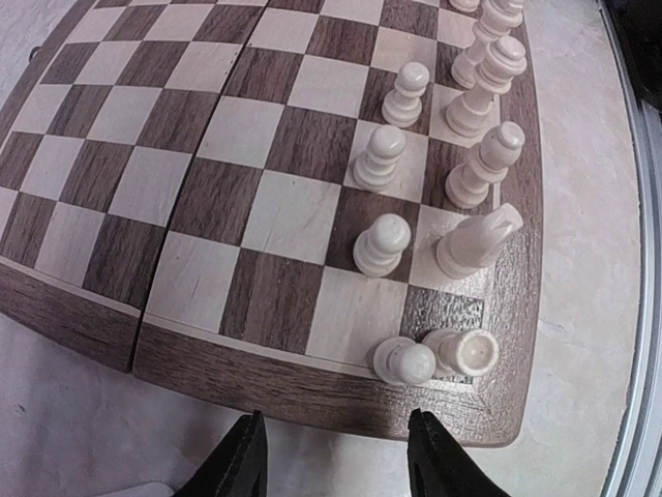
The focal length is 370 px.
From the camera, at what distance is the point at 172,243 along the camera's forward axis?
0.123 metres

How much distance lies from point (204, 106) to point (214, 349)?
0.097 m

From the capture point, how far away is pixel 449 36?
15.9 centimetres

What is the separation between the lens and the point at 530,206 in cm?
13.6

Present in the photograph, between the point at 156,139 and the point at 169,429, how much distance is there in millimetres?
120

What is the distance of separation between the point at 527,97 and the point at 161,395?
21.5 cm

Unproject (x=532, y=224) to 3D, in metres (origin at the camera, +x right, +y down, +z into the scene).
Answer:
(0.082, -0.010, 0.134)

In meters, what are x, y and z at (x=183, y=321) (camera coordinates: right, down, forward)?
(-0.051, 0.025, 0.116)

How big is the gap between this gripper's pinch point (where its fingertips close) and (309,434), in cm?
4.5

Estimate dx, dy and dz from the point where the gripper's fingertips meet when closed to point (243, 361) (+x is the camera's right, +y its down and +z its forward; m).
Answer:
(-0.030, -0.014, 0.020)

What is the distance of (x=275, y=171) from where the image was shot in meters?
0.132

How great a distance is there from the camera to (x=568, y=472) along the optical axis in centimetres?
12.9

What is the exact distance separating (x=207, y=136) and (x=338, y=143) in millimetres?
52

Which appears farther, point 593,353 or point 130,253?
point 593,353

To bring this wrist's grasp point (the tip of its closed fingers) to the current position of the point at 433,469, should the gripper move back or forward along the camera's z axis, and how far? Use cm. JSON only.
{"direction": "back", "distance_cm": 2.3}

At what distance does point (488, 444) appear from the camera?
0.111 metres

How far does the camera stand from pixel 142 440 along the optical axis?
0.414 ft

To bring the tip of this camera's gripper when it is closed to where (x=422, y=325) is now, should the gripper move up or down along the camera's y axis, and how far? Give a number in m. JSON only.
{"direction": "up", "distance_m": 0.024}

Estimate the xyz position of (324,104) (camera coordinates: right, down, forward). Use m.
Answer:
(-0.003, -0.059, 0.141)

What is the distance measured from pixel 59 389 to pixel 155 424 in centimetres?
5.3

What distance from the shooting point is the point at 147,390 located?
13.2 centimetres

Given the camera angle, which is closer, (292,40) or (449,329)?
(449,329)

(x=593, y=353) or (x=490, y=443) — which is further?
(x=593, y=353)

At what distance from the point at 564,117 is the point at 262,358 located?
0.212 metres

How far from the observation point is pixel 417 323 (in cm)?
12.1
